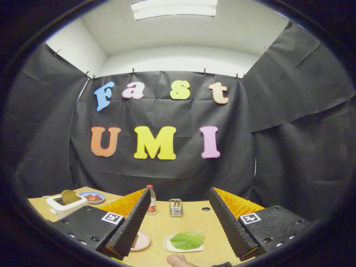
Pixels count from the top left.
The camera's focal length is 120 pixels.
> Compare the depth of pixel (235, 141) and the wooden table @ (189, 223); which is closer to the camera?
The wooden table @ (189, 223).
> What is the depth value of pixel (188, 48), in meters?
1.461 meters.
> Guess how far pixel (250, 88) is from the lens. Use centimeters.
99.2 centimeters.
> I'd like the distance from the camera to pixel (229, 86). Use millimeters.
1136 millimeters.
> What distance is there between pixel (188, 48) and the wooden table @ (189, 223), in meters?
2.329 meters.
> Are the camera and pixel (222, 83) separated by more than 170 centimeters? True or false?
False.
